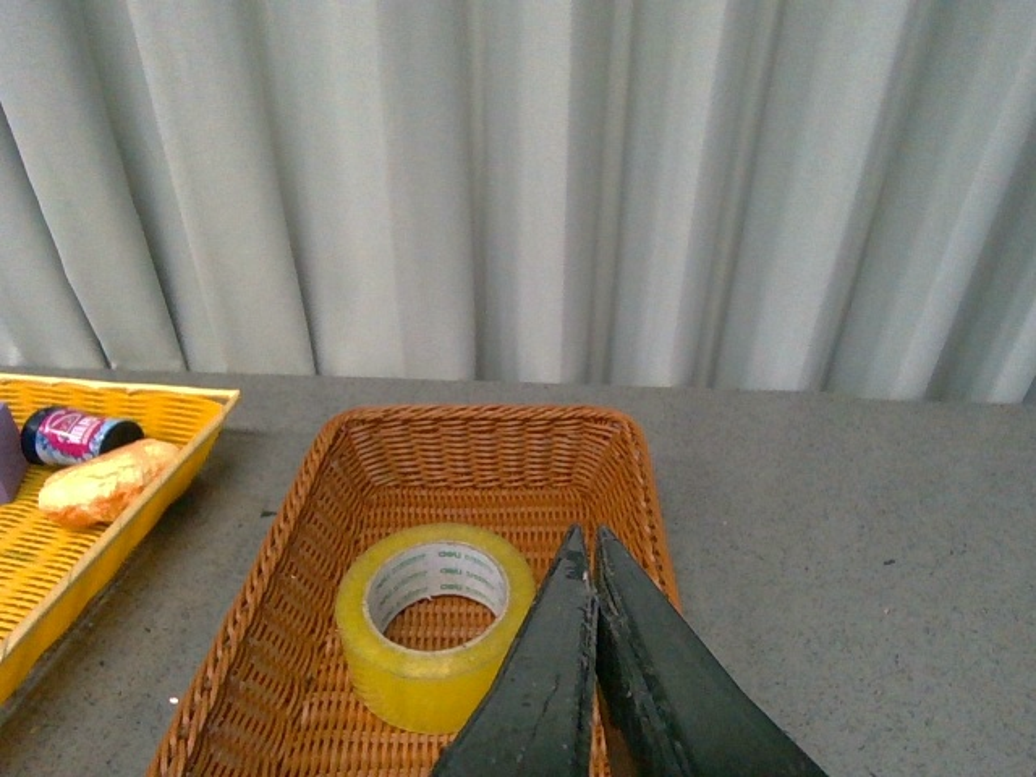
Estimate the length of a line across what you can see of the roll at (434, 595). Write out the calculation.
Physical size: about 11.5 cm
Opposite edges: (374, 713), (471, 526)
Apparent size = sqrt((471 - 374)^2 + (713 - 526)^2) = 211 px
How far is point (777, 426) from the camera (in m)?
0.612
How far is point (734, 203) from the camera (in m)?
0.612
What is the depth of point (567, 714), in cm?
6.3
